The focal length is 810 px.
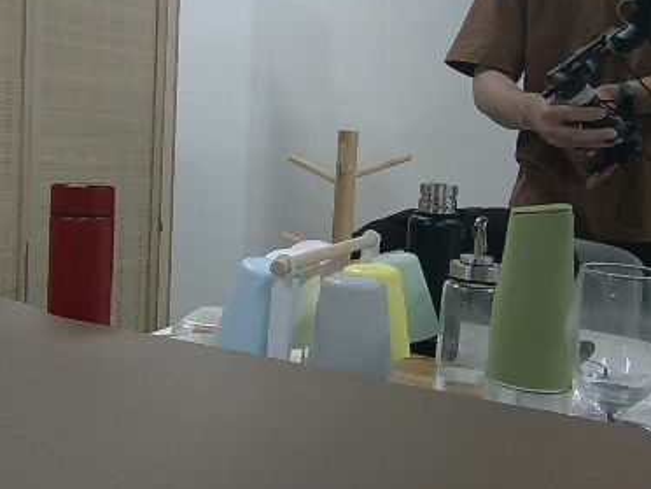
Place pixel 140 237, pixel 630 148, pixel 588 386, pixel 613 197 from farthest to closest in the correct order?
pixel 140 237 → pixel 613 197 → pixel 630 148 → pixel 588 386

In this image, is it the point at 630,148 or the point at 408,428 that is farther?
the point at 630,148

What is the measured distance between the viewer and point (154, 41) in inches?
74.43

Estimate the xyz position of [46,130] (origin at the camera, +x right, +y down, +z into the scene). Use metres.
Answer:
(-0.573, -0.233, 1.622)

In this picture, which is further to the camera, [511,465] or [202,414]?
[202,414]

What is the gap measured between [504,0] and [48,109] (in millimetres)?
926

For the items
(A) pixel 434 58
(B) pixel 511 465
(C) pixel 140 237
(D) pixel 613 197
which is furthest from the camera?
(A) pixel 434 58

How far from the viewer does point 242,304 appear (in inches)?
29.03

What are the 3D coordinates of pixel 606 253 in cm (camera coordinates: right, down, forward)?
(45.1, 1.3, 136.2)

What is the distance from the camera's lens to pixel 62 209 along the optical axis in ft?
2.48

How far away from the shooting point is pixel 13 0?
4.889 feet

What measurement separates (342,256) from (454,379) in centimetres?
16.1

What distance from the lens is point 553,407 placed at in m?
0.69

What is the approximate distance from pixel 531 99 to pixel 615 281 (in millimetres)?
875

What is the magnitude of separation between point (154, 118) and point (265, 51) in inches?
34.09

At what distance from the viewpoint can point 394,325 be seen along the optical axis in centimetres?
76.7

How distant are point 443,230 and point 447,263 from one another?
1.66 inches

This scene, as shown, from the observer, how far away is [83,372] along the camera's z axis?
59.0 centimetres

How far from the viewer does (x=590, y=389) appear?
637 mm

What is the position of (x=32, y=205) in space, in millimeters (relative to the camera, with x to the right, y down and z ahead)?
(-592, -77, 1600)

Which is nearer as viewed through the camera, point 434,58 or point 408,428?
point 408,428

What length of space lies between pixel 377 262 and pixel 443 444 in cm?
34.3

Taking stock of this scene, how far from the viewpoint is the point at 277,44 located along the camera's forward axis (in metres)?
2.67
